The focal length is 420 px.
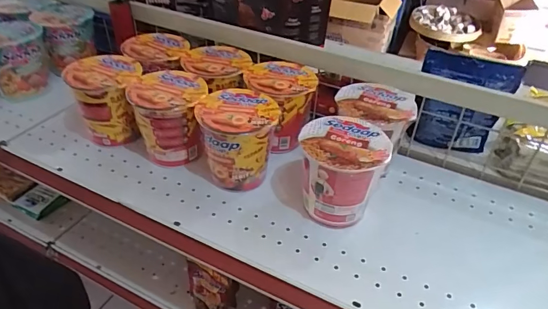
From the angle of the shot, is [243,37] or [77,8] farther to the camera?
[77,8]

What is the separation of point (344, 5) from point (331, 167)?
1749mm

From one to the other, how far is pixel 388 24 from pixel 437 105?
5.143 ft

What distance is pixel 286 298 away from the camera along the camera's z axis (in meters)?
0.473

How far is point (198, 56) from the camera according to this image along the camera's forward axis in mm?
654

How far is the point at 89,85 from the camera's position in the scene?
56.9cm

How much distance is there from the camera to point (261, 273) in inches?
19.02

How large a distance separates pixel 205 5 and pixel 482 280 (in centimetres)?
59.7

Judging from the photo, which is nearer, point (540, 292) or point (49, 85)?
point (540, 292)

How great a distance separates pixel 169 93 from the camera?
1.858 feet

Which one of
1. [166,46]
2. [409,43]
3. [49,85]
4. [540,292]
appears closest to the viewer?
[540,292]

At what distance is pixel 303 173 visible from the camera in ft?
2.043

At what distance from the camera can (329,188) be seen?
1.590 feet

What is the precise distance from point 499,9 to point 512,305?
2.301 metres

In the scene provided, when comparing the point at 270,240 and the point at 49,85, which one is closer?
the point at 270,240

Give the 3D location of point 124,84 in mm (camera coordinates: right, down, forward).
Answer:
(-205, -96, 568)

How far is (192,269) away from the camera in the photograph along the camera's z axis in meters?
0.661

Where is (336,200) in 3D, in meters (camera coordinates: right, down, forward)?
(0.074, 0.054, 0.495)

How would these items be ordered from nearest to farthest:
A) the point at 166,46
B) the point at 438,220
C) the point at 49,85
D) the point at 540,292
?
the point at 540,292, the point at 438,220, the point at 166,46, the point at 49,85

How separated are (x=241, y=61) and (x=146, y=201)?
0.841ft

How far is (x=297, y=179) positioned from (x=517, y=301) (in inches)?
12.07

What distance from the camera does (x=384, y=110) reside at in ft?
1.847

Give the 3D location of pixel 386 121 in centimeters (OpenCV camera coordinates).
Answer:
(14.6, -4.2, 53.8)
